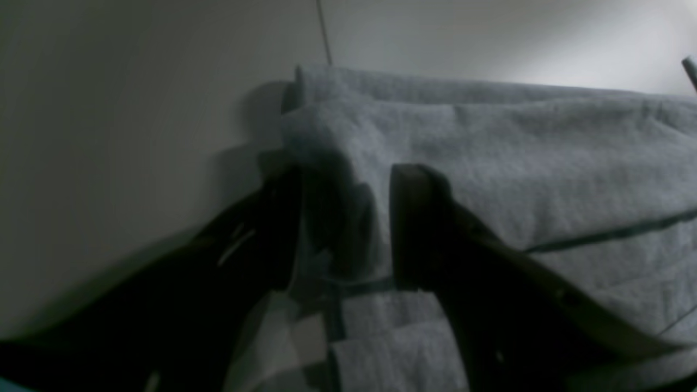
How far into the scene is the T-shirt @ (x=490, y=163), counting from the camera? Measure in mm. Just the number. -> 147
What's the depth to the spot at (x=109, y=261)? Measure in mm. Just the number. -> 104
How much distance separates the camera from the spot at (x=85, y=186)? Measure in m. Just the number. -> 0.107
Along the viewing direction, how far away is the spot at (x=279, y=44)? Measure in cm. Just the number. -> 14.7
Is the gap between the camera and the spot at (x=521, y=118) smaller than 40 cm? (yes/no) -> Yes.
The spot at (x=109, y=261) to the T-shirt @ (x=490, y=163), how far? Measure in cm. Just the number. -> 16.6
